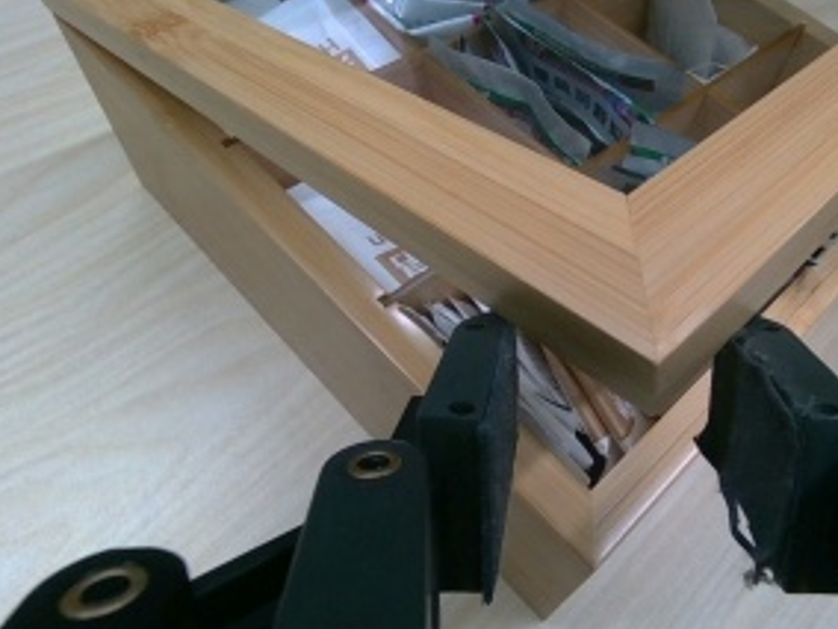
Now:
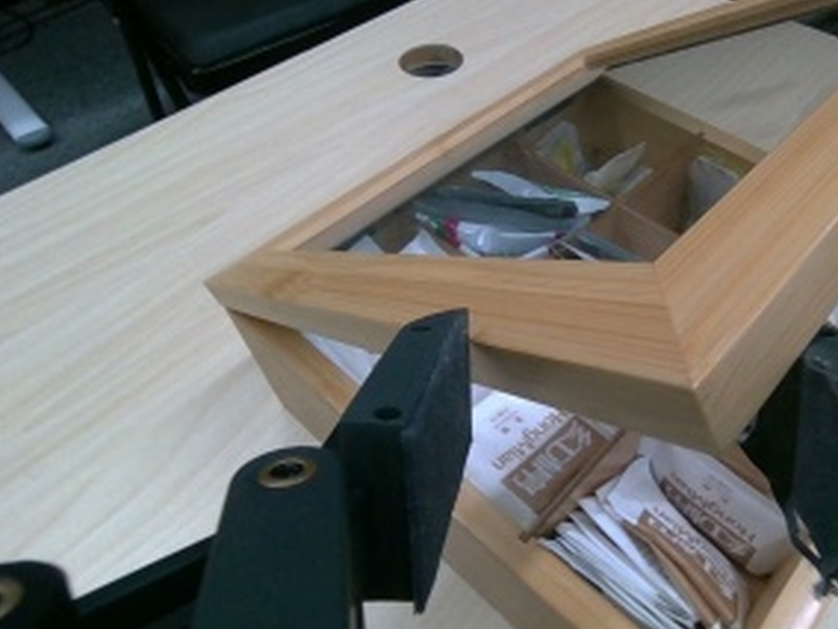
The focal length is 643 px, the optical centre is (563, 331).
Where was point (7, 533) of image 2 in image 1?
out of view
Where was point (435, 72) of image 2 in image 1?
out of view
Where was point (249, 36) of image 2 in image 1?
out of view
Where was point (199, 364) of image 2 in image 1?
[42, 125]
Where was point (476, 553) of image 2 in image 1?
[332, 329]
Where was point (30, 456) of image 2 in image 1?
out of view
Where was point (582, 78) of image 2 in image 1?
out of view
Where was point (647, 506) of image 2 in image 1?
hidden
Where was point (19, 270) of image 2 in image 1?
out of view
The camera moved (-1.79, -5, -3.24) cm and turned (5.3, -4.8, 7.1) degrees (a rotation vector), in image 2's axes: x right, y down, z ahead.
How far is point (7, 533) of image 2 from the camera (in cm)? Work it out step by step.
Same point in image 1: out of view, so can't triangulate
Estimated depth ~ 26.5 cm
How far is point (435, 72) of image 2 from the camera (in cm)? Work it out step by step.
Same point in image 1: out of view, so can't triangulate
Estimated depth ~ 50.0 cm
